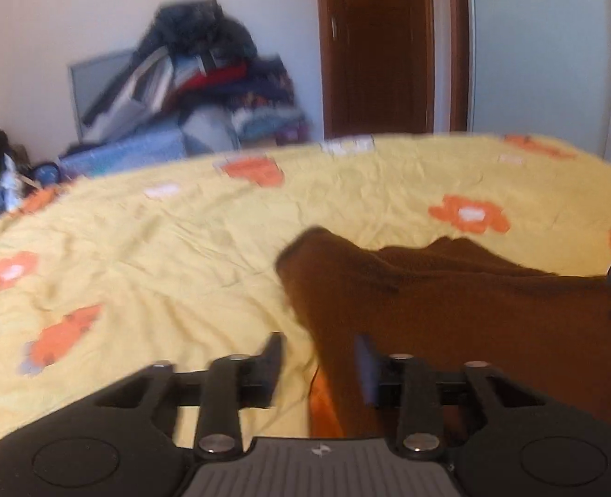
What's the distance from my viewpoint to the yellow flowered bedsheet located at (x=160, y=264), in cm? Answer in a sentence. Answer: The distance from the camera to the yellow flowered bedsheet located at (x=160, y=264) is 31.6 cm.
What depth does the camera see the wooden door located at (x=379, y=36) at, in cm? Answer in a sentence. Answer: Seen from the camera, the wooden door located at (x=379, y=36) lies at a depth of 210.9 cm.
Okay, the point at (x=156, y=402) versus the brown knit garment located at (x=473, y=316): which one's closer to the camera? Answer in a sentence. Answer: Of the point at (x=156, y=402) and the brown knit garment located at (x=473, y=316), the lower depth value goes to the point at (x=156, y=402).
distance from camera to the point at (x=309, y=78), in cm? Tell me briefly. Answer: The point at (x=309, y=78) sits 217.7 cm from the camera.
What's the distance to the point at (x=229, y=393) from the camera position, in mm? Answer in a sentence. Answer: Seen from the camera, the point at (x=229, y=393) lies at a depth of 80 mm.
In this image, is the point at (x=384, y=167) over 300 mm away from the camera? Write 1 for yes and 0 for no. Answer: 1
